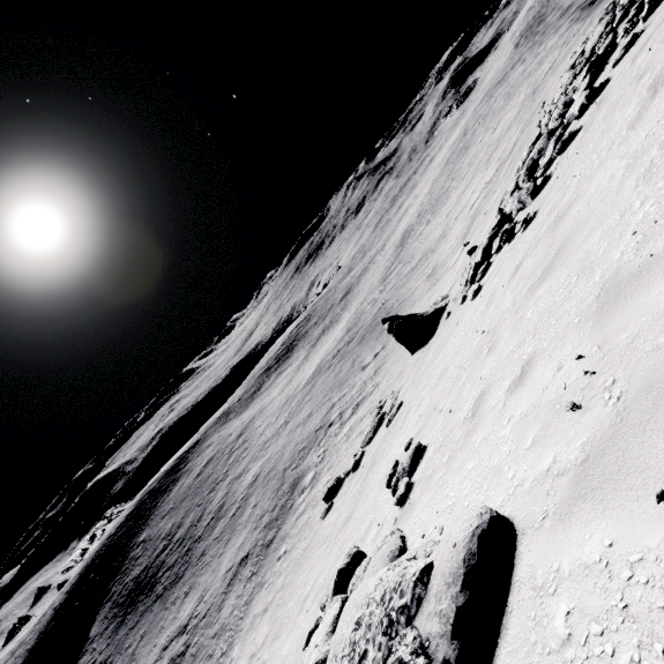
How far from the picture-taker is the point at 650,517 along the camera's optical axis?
1.78 meters

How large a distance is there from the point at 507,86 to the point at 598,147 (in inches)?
2083

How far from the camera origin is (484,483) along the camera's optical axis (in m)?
3.64

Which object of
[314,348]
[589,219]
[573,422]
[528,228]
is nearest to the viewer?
[573,422]

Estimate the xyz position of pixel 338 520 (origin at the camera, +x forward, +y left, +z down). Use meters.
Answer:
(12.14, -0.20, 6.33)

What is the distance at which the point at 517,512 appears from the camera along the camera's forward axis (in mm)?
2787

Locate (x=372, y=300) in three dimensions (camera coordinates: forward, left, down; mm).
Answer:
(37450, -3953, -3014)

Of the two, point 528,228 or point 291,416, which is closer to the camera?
point 528,228

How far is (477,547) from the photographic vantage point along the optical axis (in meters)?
2.68

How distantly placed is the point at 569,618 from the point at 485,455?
221 centimetres

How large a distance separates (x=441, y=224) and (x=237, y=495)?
30.1 m

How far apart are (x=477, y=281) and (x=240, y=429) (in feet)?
139

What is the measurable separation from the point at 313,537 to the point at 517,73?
59.6m

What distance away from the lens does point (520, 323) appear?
5.50 metres

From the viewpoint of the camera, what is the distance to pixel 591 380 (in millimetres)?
2926

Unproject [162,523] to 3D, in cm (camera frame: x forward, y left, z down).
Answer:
(4293, 2061, 2327)

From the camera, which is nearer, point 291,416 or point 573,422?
point 573,422

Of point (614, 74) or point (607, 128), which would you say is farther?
point (614, 74)

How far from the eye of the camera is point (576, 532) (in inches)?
84.3

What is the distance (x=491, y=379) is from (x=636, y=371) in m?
2.88

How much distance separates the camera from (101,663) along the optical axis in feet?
101

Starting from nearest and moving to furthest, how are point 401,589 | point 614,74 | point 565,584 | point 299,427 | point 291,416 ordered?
point 565,584 → point 401,589 → point 614,74 → point 299,427 → point 291,416

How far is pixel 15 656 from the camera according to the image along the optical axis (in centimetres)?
4700
